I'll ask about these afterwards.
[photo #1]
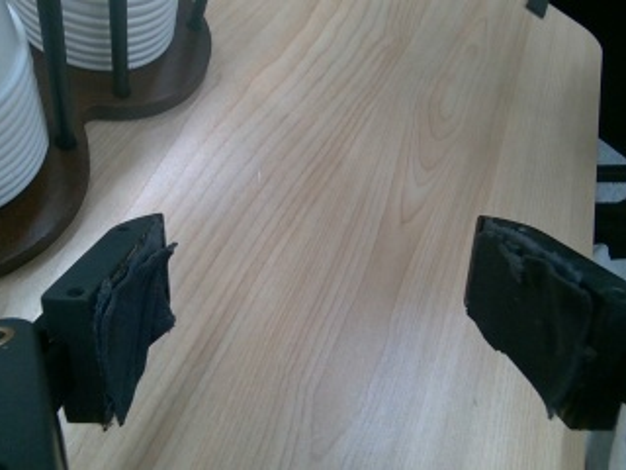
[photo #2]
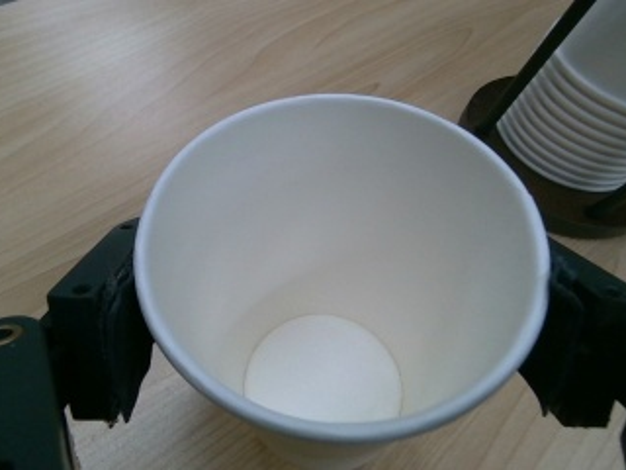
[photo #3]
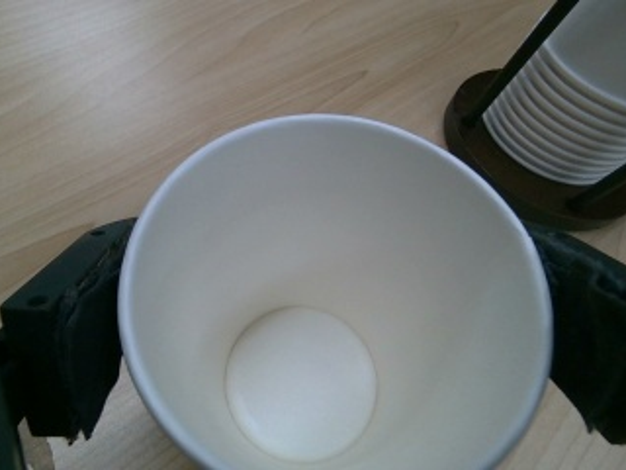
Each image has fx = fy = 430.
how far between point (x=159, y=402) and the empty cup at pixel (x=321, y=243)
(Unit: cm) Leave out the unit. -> 6.0
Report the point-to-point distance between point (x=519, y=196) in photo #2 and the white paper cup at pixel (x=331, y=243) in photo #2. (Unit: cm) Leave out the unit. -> 5.6
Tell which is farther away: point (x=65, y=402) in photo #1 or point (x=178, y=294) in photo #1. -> point (x=178, y=294) in photo #1
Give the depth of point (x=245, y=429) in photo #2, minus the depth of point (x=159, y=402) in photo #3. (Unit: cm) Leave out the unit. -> 8.7
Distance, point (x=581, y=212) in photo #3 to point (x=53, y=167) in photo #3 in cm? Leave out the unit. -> 24.6
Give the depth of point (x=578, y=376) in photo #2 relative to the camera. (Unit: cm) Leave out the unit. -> 7.6
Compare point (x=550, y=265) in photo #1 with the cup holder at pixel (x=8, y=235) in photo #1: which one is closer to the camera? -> point (x=550, y=265) in photo #1
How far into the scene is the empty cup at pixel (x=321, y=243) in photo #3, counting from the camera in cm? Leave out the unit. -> 11.1
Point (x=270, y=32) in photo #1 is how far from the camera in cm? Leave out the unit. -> 26.5
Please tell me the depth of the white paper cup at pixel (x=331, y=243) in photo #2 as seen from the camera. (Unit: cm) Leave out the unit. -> 12.8
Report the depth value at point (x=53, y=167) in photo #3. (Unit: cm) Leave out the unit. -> 17.7
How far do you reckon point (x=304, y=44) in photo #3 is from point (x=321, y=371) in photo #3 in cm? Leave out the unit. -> 20.5
